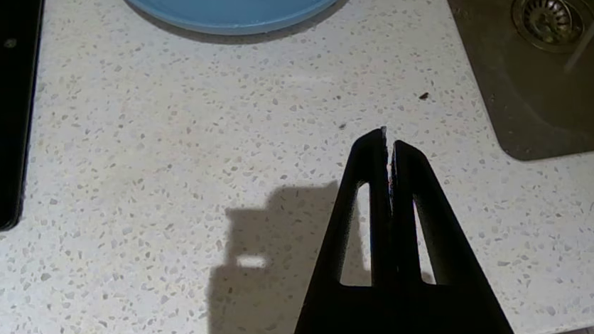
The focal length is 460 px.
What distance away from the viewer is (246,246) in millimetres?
265

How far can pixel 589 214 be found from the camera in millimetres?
263

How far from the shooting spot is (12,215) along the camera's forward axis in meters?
0.274

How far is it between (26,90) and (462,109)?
27.9 cm

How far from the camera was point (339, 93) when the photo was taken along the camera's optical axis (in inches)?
11.92

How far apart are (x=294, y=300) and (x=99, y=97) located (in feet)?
0.591

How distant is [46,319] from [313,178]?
162 mm

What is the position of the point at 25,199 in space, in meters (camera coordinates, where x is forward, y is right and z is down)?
(0.284, -0.157, 0.019)

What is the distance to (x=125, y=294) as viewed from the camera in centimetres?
25.8

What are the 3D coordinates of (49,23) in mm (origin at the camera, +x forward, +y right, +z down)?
(333, -169, -98)

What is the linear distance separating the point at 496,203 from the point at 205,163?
0.177 m

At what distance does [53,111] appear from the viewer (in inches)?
12.03

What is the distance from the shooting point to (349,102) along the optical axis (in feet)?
0.985

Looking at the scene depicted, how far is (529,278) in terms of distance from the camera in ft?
0.820

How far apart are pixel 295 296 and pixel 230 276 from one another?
3.8cm

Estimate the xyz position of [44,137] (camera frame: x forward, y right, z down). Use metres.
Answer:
(0.299, -0.155, -0.018)

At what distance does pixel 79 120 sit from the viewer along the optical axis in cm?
30.2

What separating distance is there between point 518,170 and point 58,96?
29.6 centimetres

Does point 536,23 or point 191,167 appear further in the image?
point 536,23

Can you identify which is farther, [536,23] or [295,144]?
[536,23]
